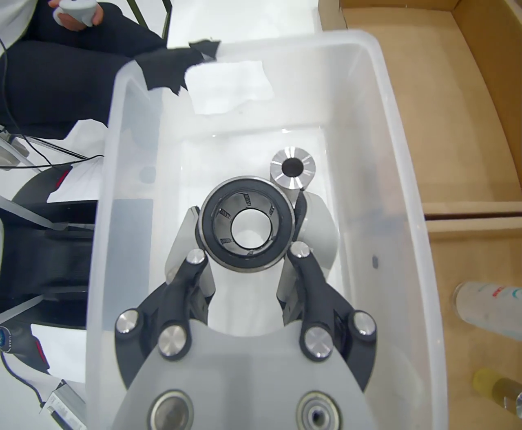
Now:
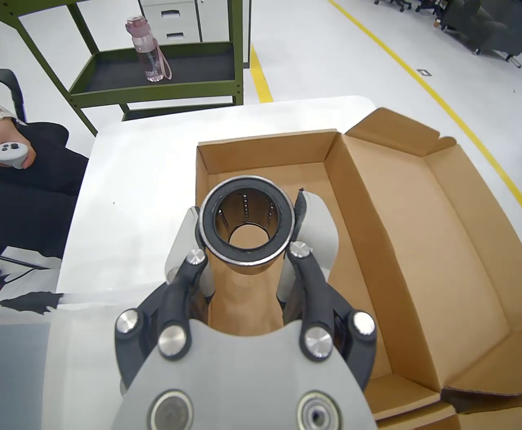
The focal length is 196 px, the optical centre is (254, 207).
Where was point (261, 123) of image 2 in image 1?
out of view
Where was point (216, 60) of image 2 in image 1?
out of view
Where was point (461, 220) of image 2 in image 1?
out of view
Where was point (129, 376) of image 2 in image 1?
on the gripper
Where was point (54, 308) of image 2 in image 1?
[212, 57]
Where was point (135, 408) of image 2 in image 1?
on the gripper
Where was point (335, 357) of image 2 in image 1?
on the gripper
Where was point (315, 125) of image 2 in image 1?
out of view
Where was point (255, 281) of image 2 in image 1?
hidden
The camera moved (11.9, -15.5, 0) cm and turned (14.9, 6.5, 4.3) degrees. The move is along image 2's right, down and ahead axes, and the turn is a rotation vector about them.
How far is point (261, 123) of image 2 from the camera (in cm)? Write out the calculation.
Same point in image 1: out of view, so can't triangulate
Estimated depth ≈ 38.3 cm
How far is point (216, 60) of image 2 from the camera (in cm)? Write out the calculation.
Same point in image 1: out of view, so can't triangulate
Estimated depth ≈ 83.8 cm
